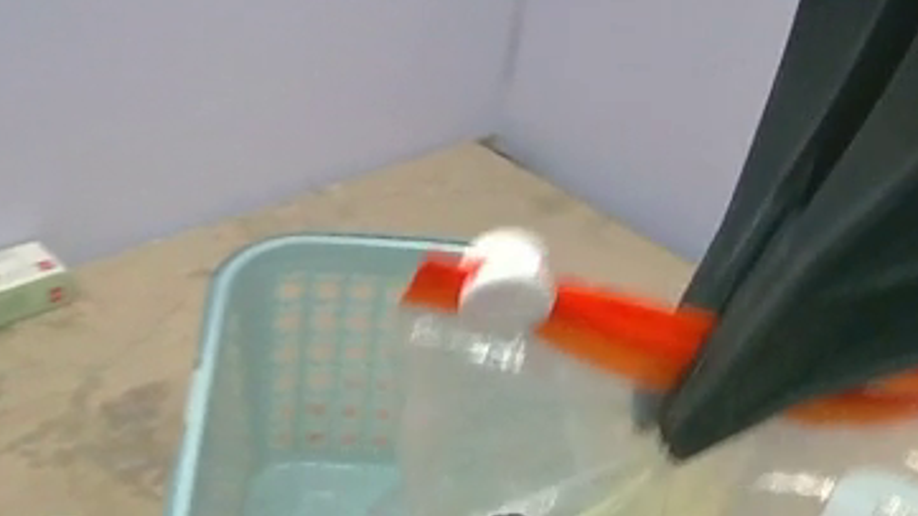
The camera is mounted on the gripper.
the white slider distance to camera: 0.16 metres
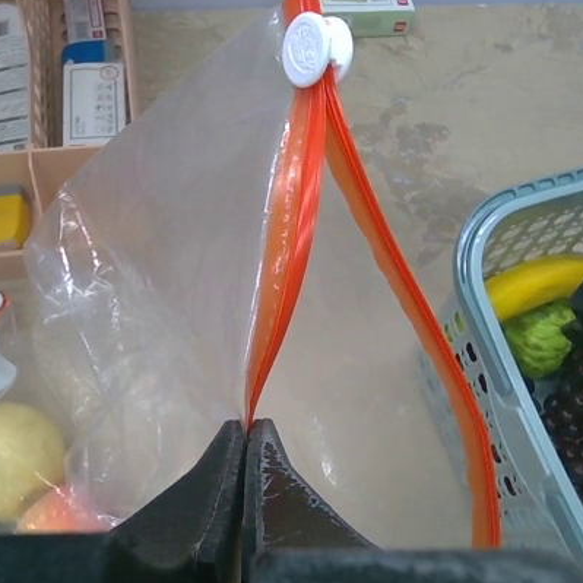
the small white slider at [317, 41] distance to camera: 0.12 metres
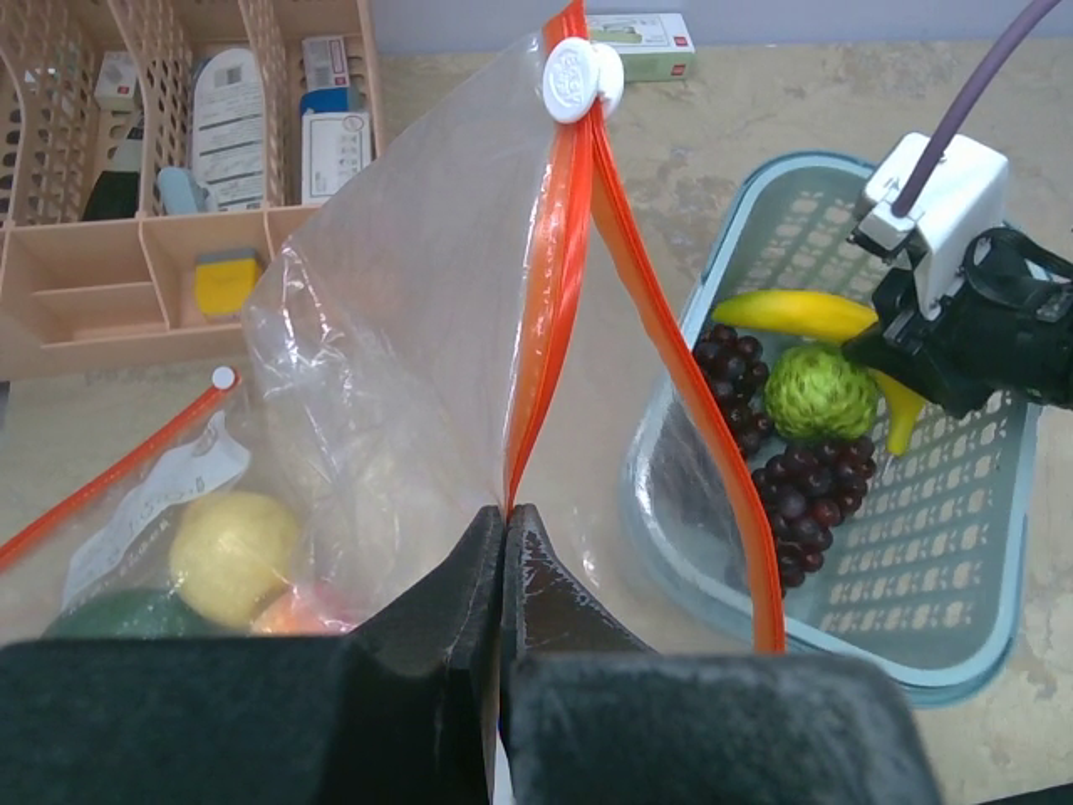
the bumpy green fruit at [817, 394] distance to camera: 0.45 metres
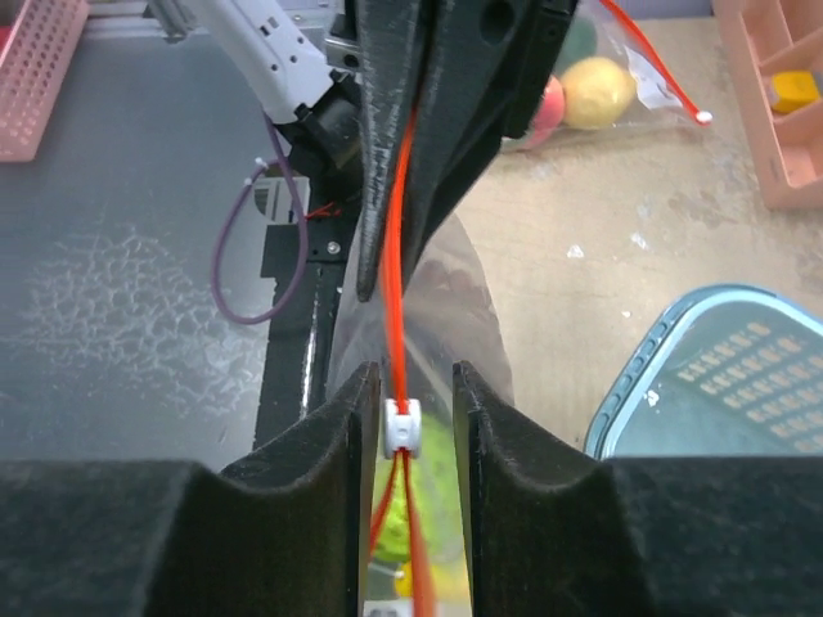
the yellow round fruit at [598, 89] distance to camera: 0.54 metres
